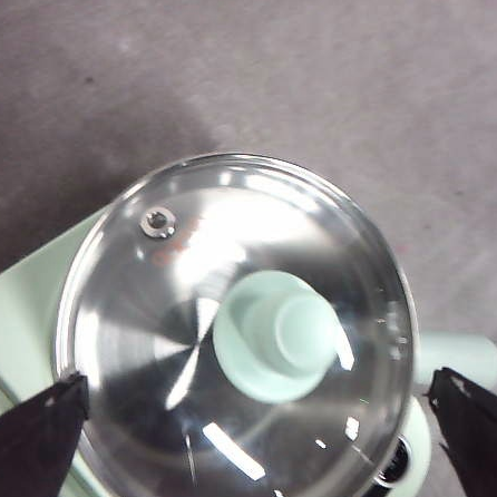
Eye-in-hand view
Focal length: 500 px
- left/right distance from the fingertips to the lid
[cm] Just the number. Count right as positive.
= -1.0
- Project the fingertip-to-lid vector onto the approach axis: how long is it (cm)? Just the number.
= 5.6
